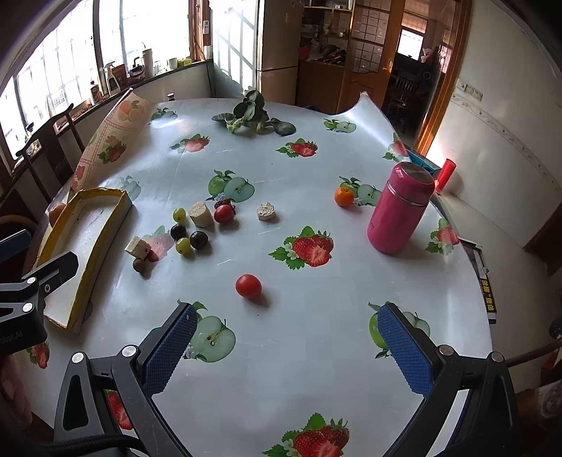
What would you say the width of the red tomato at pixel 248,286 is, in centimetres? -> roughly 3.3 centimetres
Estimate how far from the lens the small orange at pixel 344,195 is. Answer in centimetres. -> 36.2 centimetres from the camera.
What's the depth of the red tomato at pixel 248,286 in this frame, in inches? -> Estimated at 10.2 inches.
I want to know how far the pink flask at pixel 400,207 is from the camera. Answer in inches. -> 9.9 inches.
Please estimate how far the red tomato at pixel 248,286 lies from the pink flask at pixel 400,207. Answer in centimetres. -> My estimate is 21.8 centimetres.
